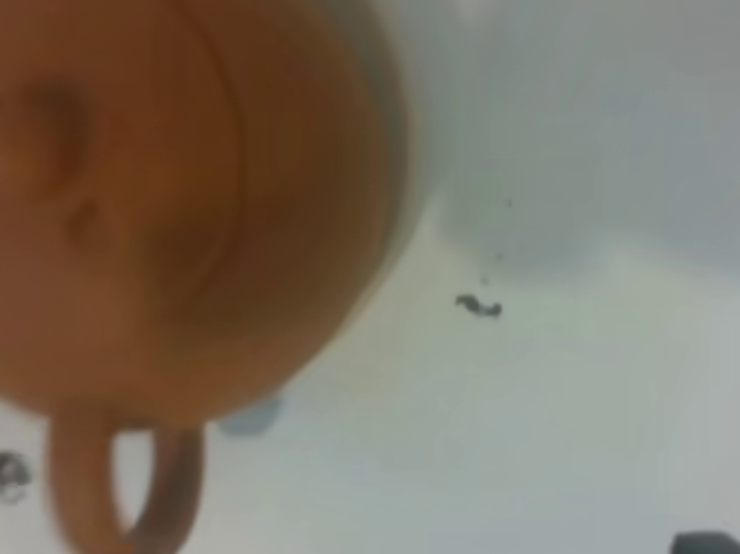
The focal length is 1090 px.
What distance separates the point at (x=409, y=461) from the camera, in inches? ~8.9 inches.
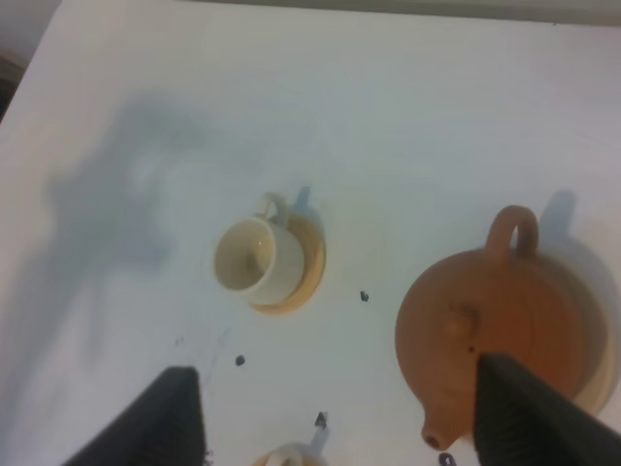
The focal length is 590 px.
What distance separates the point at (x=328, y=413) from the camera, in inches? ~14.2 inches.
